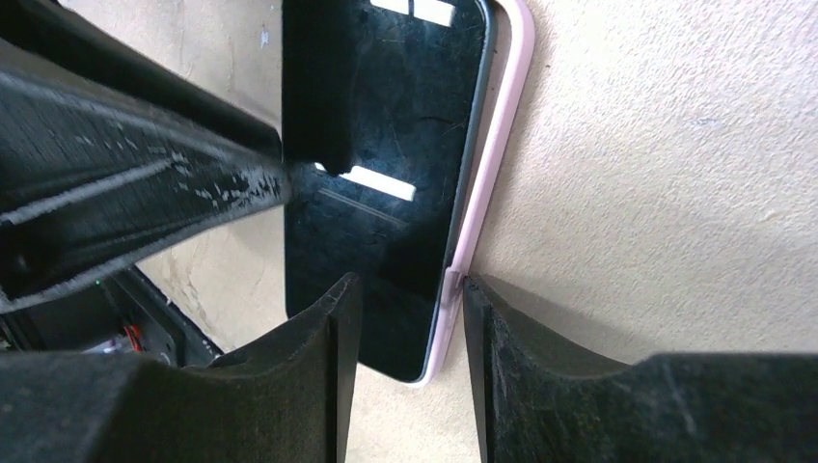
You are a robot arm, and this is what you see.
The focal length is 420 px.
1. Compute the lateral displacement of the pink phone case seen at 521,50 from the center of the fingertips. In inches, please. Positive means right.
1.2
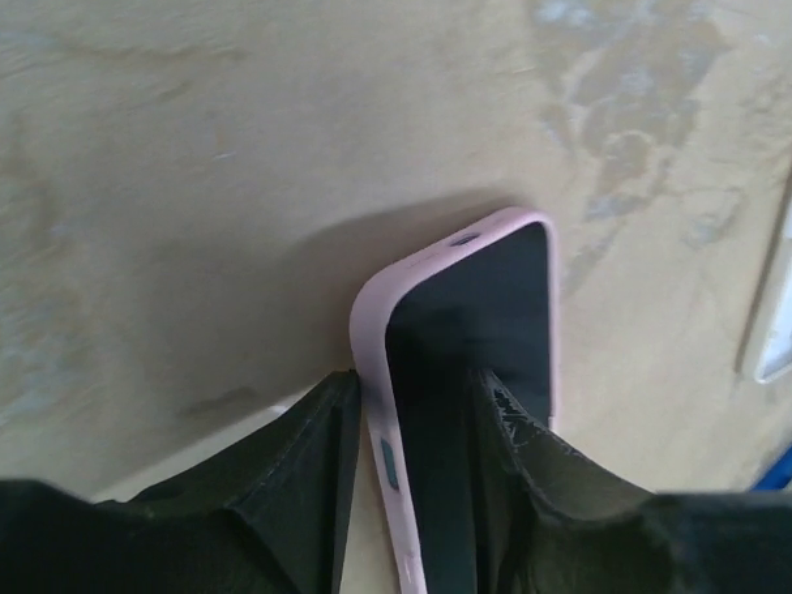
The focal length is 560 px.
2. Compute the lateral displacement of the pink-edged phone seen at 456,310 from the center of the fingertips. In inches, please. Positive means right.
0.4
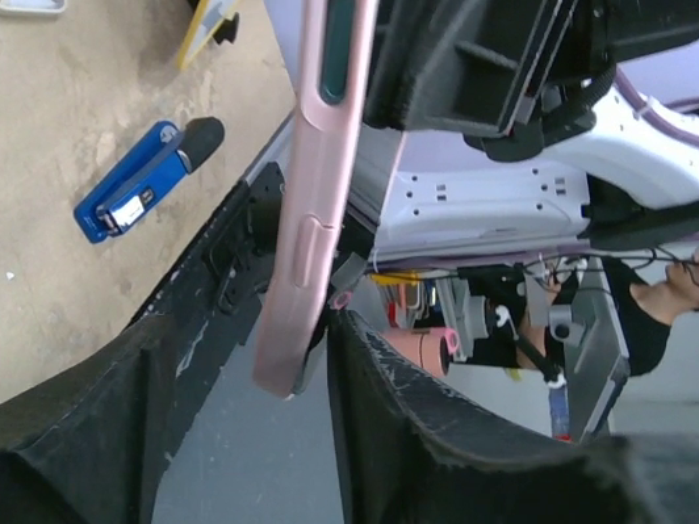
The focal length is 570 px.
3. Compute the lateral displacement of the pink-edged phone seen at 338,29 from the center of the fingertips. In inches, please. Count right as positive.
0.6
